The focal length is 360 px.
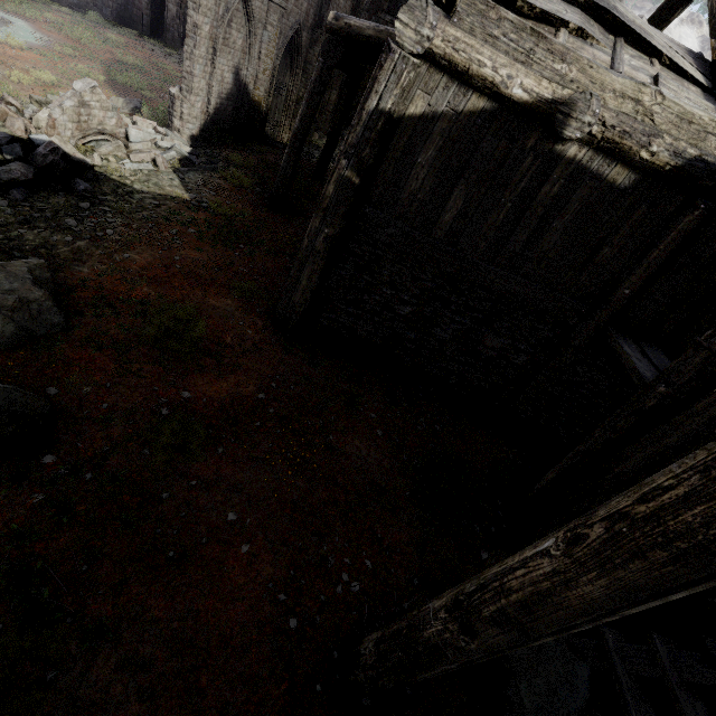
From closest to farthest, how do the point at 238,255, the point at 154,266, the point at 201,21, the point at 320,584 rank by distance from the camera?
the point at 320,584, the point at 154,266, the point at 238,255, the point at 201,21

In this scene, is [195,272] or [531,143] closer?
[531,143]

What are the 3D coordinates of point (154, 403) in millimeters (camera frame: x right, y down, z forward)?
(-2878, 642, 5074)

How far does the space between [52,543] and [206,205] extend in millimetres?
8245

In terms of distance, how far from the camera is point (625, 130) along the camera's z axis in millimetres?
4934

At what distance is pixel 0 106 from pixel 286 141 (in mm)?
12966

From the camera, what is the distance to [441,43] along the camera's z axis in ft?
15.7

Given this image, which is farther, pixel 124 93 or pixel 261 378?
pixel 124 93

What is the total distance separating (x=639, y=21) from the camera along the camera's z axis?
5.30 m

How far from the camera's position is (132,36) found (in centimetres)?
2336

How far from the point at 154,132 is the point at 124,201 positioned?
4064 mm

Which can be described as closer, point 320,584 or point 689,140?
point 320,584

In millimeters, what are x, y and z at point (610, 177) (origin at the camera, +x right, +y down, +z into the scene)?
(3771, -2701, 5352)

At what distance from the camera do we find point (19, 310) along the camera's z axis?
499 cm

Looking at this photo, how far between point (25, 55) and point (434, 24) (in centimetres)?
1924

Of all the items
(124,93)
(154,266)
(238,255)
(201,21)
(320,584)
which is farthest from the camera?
(124,93)

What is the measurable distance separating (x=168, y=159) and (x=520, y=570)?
12.5 meters

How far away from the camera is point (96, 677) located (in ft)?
10.3

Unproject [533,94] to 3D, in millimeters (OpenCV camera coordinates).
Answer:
(2386, -3591, 4879)

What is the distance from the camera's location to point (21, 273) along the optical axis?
17.5 ft

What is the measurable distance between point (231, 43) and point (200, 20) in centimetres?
182

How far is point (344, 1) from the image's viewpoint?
17281 millimetres

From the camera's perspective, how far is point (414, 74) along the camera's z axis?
5086 millimetres
